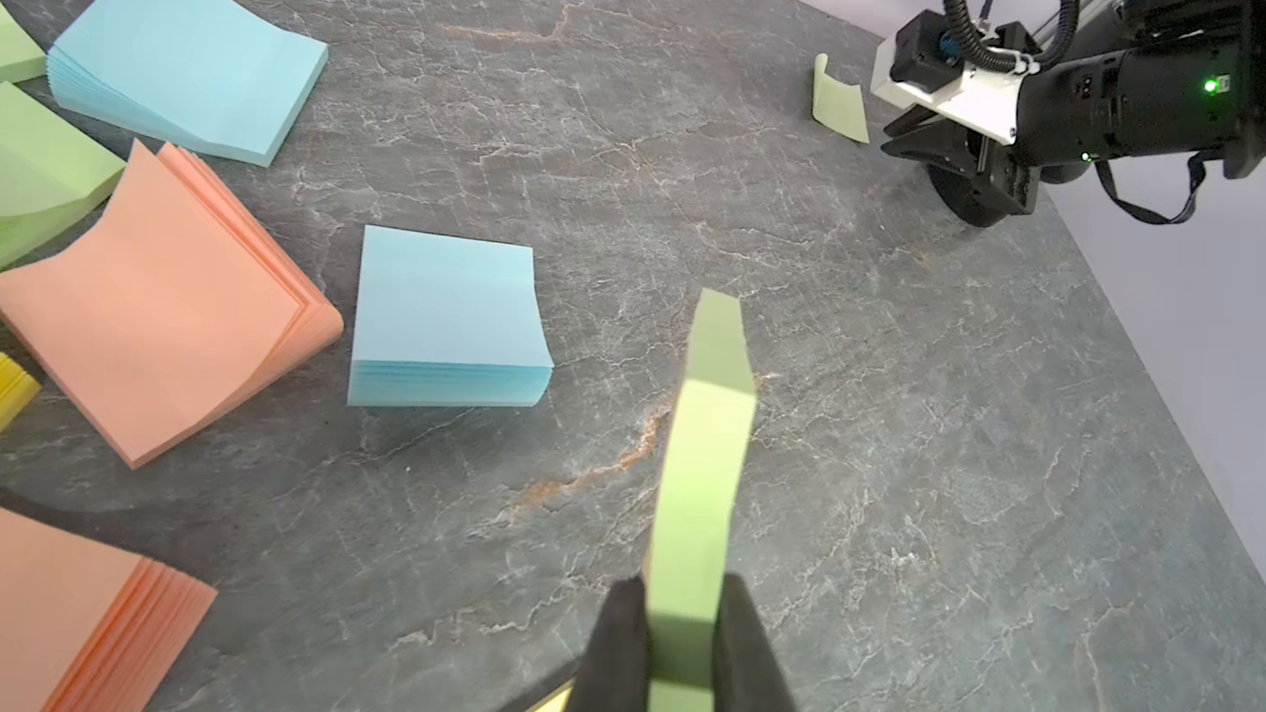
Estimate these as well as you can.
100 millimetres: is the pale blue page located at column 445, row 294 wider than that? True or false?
false

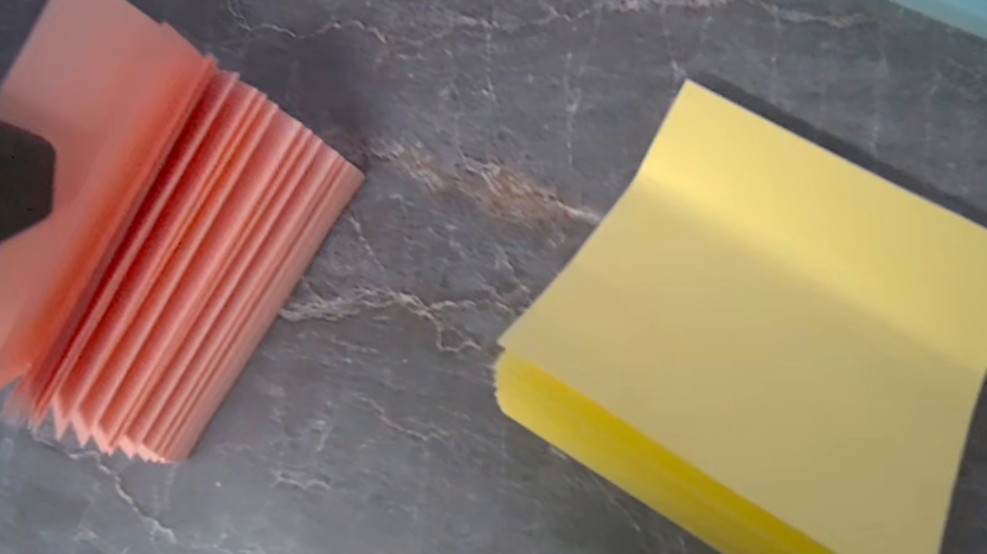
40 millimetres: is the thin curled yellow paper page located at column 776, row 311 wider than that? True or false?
true

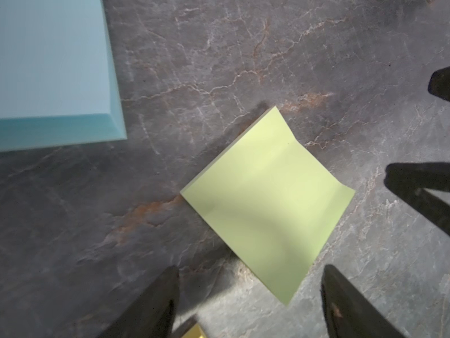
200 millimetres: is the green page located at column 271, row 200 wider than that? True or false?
false

